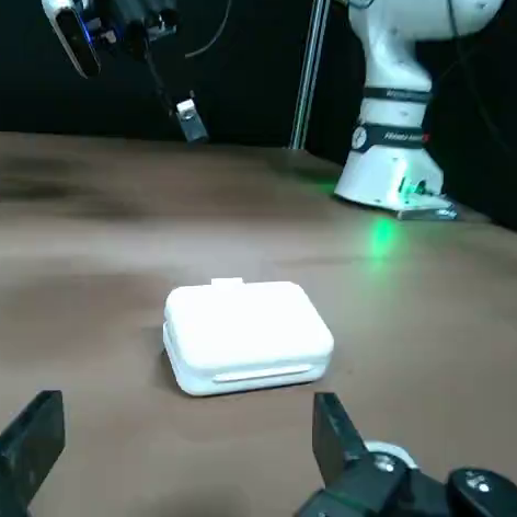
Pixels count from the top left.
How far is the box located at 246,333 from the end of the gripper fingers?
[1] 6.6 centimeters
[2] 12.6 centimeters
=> 2
